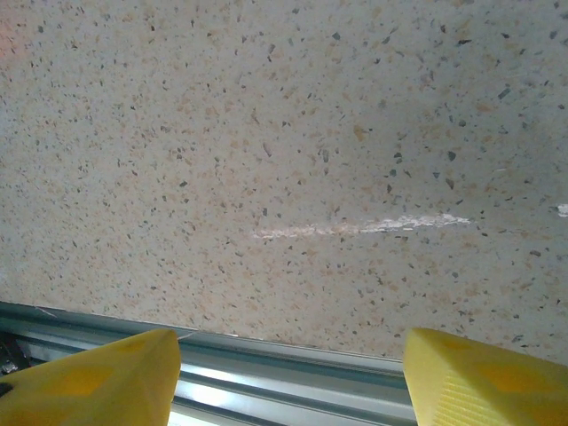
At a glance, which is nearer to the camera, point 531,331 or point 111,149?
point 531,331

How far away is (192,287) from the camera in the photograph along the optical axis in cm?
21.0

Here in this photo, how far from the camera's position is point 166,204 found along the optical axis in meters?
0.191

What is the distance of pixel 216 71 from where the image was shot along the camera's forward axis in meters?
0.147

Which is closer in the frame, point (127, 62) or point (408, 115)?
point (408, 115)

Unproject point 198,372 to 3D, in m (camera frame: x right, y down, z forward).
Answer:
(-0.062, 0.111, 0.246)

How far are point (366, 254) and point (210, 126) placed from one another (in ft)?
0.297

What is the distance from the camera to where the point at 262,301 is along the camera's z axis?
0.189 m

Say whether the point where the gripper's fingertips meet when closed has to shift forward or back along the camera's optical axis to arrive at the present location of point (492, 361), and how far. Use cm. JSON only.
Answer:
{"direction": "back", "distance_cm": 2.3}

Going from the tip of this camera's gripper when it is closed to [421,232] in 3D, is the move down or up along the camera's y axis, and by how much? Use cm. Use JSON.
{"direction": "up", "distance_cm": 2.9}

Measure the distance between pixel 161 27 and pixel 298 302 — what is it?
0.143 meters

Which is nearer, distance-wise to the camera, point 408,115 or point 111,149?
point 408,115

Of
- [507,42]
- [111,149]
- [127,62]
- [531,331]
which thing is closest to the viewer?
[507,42]

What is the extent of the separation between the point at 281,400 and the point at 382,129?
0.179 meters

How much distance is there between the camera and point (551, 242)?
0.388ft

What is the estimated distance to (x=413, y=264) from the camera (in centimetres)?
14.3

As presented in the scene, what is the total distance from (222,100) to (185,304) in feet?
0.429

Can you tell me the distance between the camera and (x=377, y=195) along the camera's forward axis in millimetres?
138

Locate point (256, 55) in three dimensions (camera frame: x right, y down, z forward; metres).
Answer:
(-0.011, -0.064, 0.137)

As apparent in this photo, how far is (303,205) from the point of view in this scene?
0.507 feet

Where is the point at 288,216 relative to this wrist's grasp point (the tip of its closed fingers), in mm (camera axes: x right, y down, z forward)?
(0, -35, 67)

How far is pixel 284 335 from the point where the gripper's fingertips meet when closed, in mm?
104

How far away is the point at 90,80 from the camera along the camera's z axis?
180 millimetres

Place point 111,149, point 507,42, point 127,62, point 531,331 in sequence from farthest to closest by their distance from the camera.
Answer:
point 111,149 > point 127,62 > point 531,331 > point 507,42

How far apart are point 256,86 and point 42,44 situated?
132mm

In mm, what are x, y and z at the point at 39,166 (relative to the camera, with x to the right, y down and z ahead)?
(-164, -33, 229)
